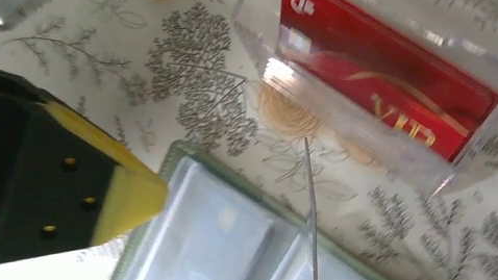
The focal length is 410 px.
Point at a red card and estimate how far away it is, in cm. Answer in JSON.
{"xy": [418, 94], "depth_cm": 14.3}
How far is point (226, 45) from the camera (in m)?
0.209
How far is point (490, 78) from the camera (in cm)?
12.4
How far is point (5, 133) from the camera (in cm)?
14.0
